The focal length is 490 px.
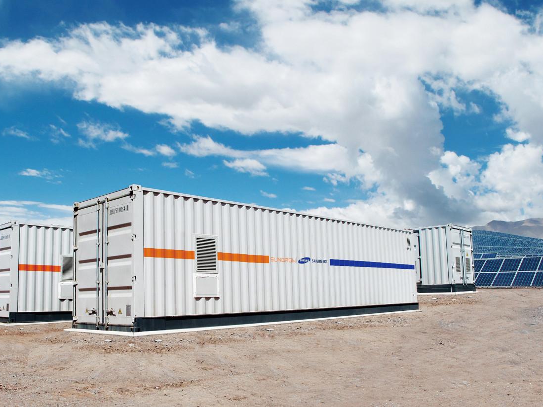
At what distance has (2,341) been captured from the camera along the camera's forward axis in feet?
46.8

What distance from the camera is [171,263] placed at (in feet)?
43.4

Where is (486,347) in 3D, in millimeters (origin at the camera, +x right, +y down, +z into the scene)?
(6023, 4028, 13785)

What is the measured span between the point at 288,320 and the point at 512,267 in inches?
935

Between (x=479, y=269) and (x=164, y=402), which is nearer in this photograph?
(x=164, y=402)

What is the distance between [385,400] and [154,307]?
648cm

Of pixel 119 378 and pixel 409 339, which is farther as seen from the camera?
pixel 409 339

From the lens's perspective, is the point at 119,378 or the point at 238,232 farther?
the point at 238,232

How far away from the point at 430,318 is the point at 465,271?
9531 millimetres

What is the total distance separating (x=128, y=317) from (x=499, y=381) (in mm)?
8757

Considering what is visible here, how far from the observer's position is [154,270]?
12854 millimetres

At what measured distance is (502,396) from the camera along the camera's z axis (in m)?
8.91

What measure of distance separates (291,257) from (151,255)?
5562 mm

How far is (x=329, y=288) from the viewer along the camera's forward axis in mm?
18164

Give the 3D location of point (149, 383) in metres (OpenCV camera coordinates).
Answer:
(-2.27, 3.37, 9.27)

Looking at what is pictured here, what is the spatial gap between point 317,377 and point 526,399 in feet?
13.0

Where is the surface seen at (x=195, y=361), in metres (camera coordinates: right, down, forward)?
(-1.66, 3.45, 10.81)

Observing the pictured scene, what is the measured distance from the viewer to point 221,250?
47.7ft

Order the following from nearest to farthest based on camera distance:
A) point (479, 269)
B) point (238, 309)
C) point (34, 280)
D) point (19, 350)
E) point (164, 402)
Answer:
point (164, 402) → point (19, 350) → point (238, 309) → point (34, 280) → point (479, 269)

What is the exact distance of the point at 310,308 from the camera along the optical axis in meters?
17.3

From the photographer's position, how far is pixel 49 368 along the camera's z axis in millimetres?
10277

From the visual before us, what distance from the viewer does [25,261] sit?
18.8 meters

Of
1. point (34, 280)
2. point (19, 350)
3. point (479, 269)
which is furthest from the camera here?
point (479, 269)
